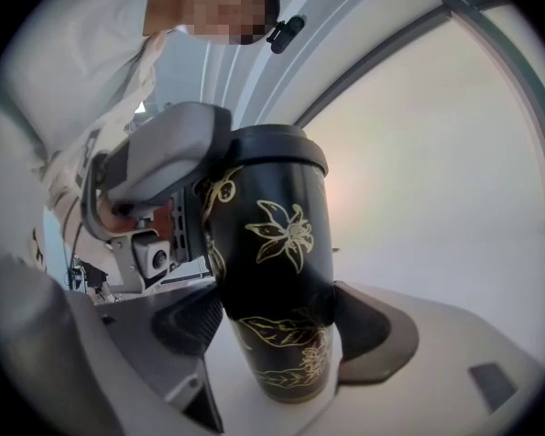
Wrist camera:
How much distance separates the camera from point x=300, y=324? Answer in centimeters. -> around 7.4 centimeters
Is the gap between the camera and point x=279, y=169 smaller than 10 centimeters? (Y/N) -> Y
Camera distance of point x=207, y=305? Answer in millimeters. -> around 82 millimeters
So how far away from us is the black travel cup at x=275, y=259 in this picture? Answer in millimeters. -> around 72 millimeters
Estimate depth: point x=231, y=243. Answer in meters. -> around 0.075 meters
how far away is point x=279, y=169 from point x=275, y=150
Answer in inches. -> around 0.4 inches
